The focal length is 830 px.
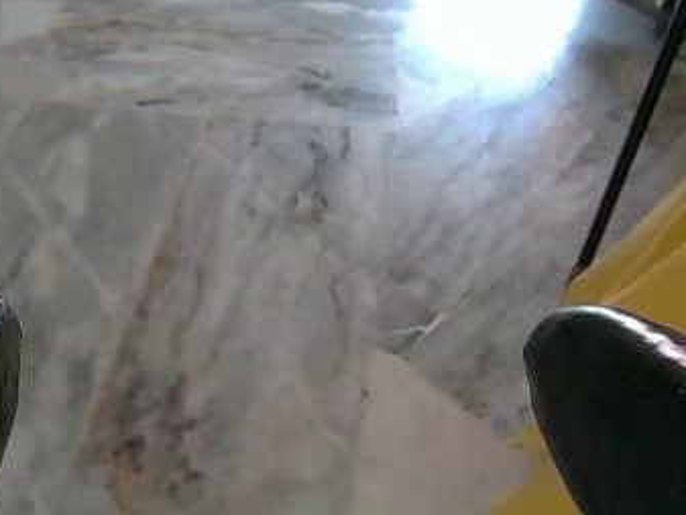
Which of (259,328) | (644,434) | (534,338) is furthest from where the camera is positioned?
(259,328)

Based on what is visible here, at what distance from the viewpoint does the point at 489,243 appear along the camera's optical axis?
121.5cm

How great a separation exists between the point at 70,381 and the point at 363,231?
1.541 feet

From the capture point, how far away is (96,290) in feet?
3.511

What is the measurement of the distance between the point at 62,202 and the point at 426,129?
1.970ft

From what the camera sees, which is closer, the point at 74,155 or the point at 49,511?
the point at 49,511

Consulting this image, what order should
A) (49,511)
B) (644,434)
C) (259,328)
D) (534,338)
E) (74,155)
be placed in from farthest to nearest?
1. (74,155)
2. (259,328)
3. (49,511)
4. (534,338)
5. (644,434)

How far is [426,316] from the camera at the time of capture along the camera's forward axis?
1.101m

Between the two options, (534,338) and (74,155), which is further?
(74,155)

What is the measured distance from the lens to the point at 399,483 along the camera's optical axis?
0.918 m

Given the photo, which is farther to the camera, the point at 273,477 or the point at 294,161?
the point at 294,161

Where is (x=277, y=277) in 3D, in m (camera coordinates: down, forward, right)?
(0.028, 1.121, -0.089)

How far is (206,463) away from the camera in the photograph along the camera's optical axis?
90.6cm

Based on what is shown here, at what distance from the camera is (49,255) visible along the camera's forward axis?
1.105 m

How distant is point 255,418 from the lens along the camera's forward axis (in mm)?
956

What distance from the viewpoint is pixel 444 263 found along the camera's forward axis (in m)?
1.175

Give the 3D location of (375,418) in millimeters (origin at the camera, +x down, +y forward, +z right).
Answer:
(188, 976, 37)

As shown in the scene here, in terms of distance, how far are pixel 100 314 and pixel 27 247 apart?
17.2 cm

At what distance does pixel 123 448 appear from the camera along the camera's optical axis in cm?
90.5

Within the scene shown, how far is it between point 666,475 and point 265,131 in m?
1.307

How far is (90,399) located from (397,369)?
37.3cm

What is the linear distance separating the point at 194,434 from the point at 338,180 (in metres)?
0.503

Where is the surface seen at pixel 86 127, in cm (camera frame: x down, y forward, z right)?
(-21.3, 132.3, -41.8)
